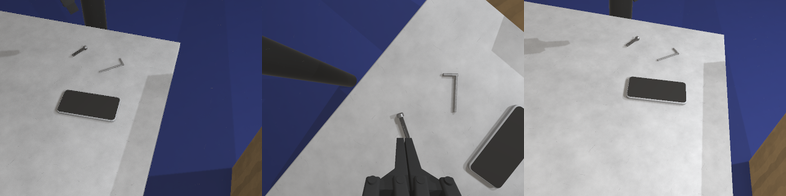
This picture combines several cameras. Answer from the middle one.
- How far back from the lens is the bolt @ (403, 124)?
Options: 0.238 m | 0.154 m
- 0.238 m
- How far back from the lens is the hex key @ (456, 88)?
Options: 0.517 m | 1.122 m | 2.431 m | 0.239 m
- 0.239 m
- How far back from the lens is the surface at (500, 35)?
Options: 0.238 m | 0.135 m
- 0.238 m
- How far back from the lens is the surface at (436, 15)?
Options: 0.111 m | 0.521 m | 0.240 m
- 0.240 m
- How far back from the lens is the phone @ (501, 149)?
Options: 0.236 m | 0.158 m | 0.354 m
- 0.236 m
